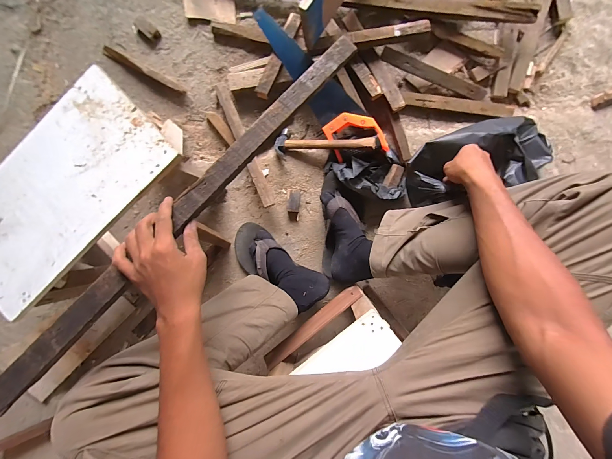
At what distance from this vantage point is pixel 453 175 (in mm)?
461

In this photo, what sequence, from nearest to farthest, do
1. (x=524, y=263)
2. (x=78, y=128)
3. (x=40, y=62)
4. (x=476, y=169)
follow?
(x=524, y=263)
(x=476, y=169)
(x=78, y=128)
(x=40, y=62)

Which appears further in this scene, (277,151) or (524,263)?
(277,151)

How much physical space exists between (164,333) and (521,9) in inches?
35.74

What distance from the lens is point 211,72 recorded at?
69.9 centimetres

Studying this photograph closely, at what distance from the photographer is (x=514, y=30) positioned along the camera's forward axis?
24.49 inches

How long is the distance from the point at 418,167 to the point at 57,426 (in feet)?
2.328

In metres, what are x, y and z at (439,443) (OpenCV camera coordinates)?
(0.138, 0.222, 0.276)

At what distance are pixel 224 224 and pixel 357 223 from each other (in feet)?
1.145

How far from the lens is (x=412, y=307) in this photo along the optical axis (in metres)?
0.694

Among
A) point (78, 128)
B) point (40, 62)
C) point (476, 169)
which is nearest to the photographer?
point (476, 169)

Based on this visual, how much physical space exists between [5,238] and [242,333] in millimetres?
451

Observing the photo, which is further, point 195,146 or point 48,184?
point 195,146

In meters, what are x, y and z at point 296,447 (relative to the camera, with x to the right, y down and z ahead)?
(-0.013, 0.301, 0.366)

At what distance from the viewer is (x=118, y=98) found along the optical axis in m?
0.454

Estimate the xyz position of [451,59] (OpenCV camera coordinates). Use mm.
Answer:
(358, -418, 655)

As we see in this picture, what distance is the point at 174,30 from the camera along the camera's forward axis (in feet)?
2.302

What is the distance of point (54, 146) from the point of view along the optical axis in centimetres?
46.3

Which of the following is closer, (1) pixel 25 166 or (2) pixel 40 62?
(1) pixel 25 166

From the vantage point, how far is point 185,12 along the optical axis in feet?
2.274

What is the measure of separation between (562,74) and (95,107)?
101.2cm

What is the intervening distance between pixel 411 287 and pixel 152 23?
3.172 feet

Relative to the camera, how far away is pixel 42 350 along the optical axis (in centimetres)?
32.6
